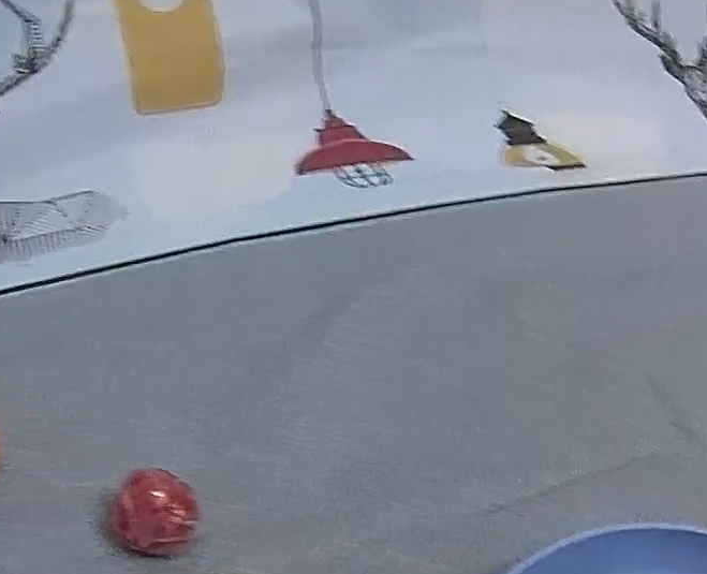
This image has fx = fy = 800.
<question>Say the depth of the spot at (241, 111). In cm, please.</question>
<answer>51.1 centimetres</answer>
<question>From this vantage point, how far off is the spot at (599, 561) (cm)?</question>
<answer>27.3 centimetres</answer>
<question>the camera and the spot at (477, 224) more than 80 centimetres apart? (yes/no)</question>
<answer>No</answer>
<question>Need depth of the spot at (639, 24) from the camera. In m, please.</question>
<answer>0.641 metres</answer>
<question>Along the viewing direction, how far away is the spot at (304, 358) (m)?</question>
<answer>0.371 metres</answer>
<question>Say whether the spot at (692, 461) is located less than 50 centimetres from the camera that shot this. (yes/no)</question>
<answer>Yes</answer>
